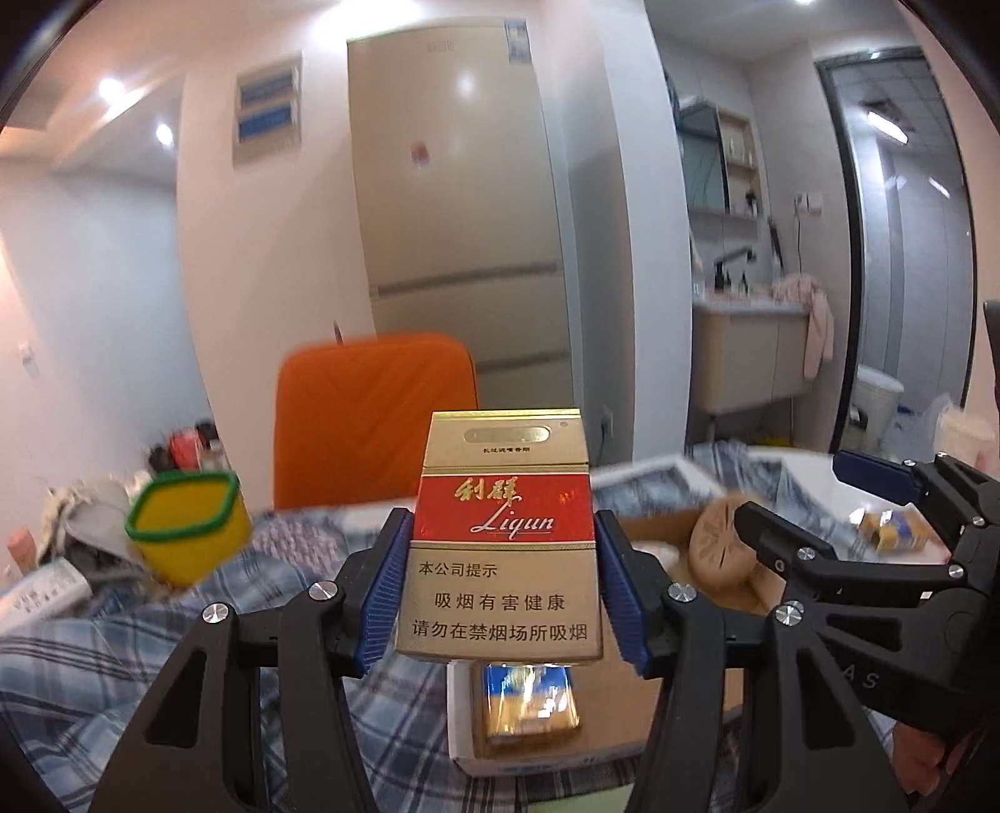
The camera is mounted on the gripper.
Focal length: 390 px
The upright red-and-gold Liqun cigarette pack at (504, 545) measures 0.053 metres across.
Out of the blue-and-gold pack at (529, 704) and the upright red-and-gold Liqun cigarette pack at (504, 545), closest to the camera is the upright red-and-gold Liqun cigarette pack.
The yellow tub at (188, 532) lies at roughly 0.253 metres from the camera.
